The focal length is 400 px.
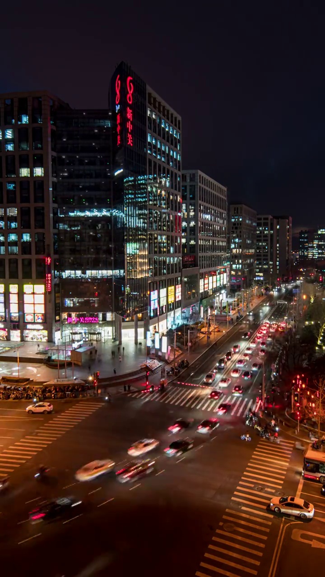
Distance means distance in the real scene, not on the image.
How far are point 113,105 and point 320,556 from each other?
3114 inches

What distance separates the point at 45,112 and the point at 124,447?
68.5m

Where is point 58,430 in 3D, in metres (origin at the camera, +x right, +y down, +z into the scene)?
(-10.85, 14.85, 41.22)

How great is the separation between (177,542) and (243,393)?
32072 millimetres

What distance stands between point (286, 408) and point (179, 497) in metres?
23.6

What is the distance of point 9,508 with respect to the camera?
27344 millimetres

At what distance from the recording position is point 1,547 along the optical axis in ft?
76.7

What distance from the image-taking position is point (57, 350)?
71812 millimetres

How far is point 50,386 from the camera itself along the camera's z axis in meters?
54.2

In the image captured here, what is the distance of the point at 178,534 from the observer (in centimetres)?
2433

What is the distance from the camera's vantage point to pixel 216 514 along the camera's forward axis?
2656 cm

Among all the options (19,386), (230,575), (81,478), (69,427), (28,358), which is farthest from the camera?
(28,358)

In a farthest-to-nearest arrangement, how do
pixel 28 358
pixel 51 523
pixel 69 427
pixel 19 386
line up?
pixel 28 358
pixel 19 386
pixel 69 427
pixel 51 523

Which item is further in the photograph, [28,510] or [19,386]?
[19,386]

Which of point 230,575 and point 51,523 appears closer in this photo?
point 230,575

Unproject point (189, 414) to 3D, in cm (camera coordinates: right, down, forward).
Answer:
(316, 1455, 4575)

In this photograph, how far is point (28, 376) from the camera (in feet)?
201

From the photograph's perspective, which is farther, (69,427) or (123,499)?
(69,427)

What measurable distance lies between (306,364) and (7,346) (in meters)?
53.4

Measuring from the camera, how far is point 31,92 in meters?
78.9

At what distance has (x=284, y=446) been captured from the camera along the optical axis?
37.7 metres

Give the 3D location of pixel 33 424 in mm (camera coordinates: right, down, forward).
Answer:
(-14103, 14890, 43094)

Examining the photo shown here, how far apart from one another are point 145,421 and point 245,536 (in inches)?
787
